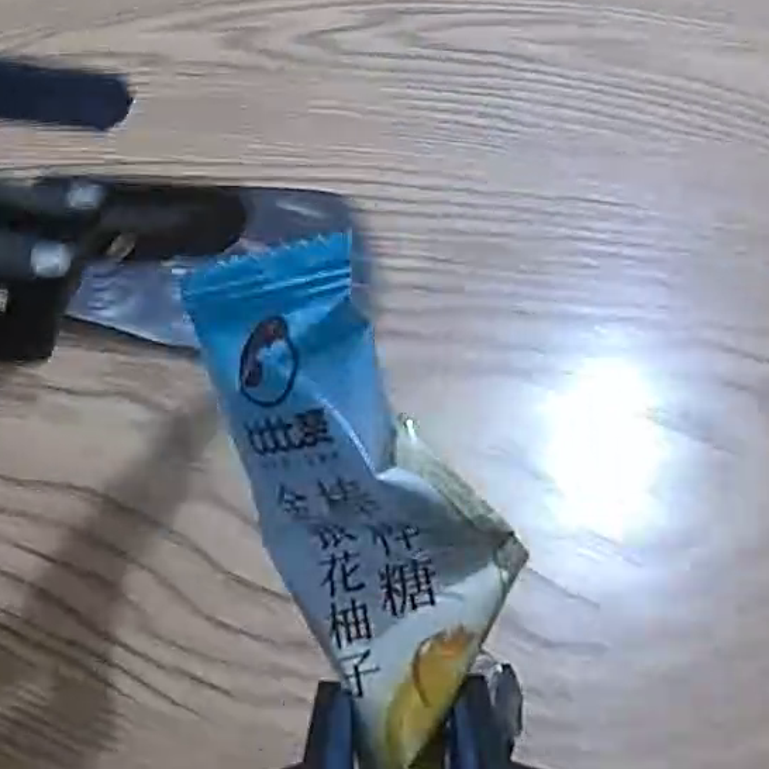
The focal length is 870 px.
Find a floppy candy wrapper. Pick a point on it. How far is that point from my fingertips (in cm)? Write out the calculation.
Where the fingertips would meet: pixel (407, 739), depth: about 12.9 cm
Floppy candy wrapper: pixel (393, 554), depth: about 12.3 cm
Forward = object depth - fingertip depth = 12.3 - 12.9 = -0.6 cm
Right of the fingertips: about -0.2 cm
Down from the fingertips: about -2.9 cm
Distance = sqrt(forward^2 + right^2 + down^2) = sqrt((-0.6)^2 + (-0.2)^2 + (-2.9)^2) = 3.0 cm
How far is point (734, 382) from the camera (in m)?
0.19
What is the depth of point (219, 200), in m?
0.18
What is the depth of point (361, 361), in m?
0.12
